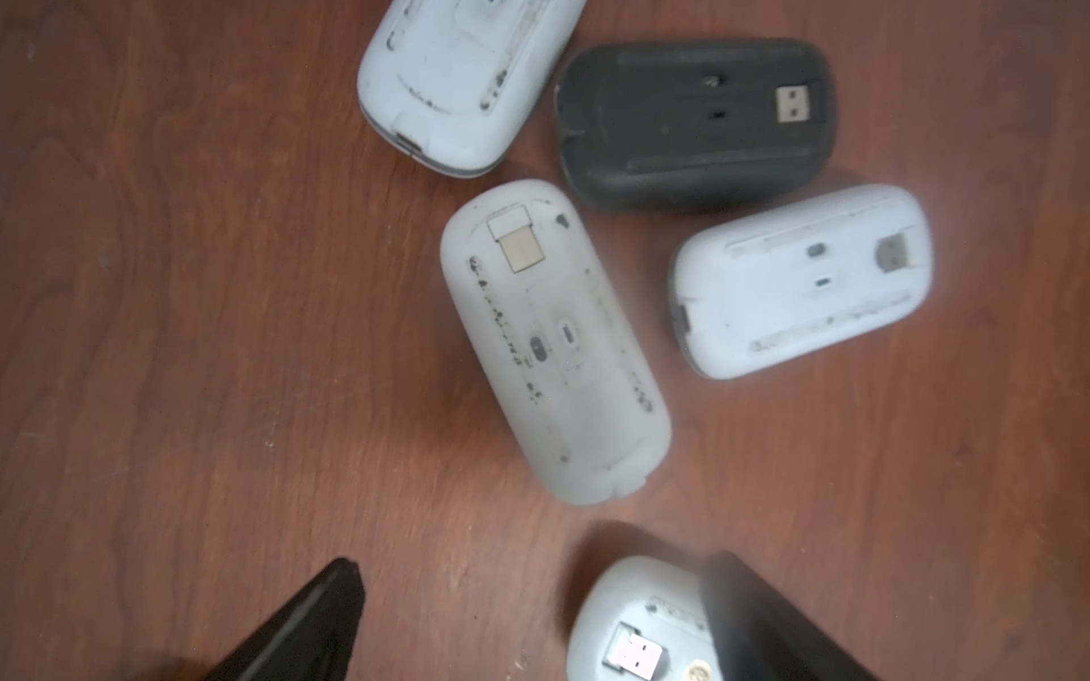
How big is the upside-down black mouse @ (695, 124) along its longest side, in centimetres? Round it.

11 centimeters

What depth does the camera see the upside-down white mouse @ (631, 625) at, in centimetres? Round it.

14 centimeters

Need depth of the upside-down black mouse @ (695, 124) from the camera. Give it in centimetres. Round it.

13 centimeters

